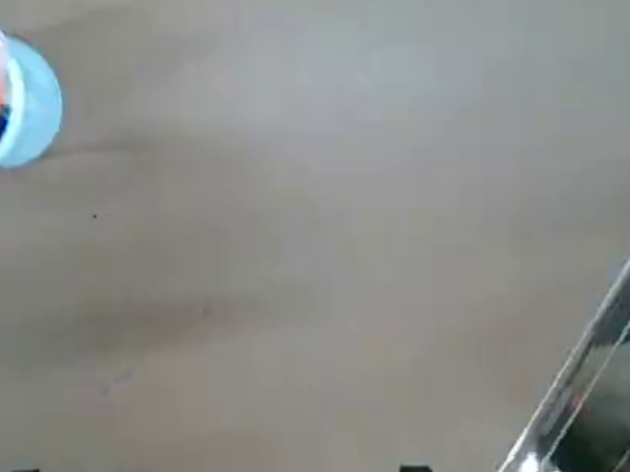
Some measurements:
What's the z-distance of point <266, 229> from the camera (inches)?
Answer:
16.3
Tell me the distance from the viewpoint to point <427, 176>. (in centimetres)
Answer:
42.3
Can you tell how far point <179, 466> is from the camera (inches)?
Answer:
17.2
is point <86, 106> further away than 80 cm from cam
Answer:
No.
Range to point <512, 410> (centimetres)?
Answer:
46.5
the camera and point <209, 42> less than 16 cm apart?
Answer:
No.
